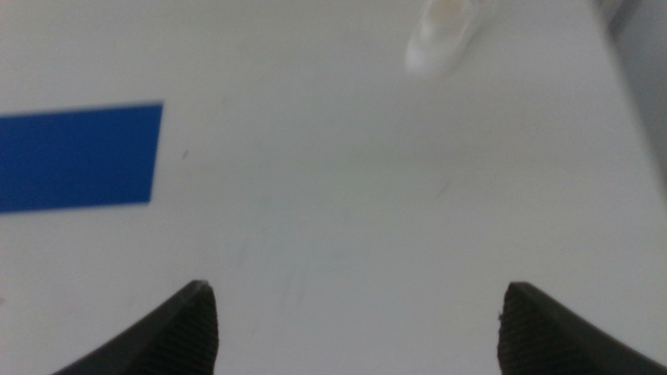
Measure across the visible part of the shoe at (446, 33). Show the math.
Real span ≈ 4.8 cm
Endpoints: (419, 22), (468, 42)
Apparent span = √((468 - 419)² + (42 - 22)²) = 53 px
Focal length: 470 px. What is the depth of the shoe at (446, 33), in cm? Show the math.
Depth = focal length × real span / apparent span = 470 × 4.8 / 53 = 42.6 cm
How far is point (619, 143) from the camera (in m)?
0.371
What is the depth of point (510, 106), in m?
0.394
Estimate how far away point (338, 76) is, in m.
0.425
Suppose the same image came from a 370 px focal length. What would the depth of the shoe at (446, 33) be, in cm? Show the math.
Depth = focal length × real span / apparent span = 370 × 4.8 / 53 = 33.5 cm
